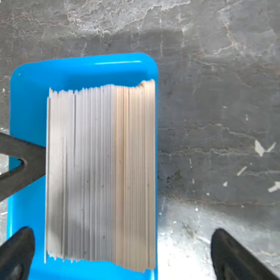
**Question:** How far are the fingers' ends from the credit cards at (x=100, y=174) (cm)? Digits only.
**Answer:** 3.0

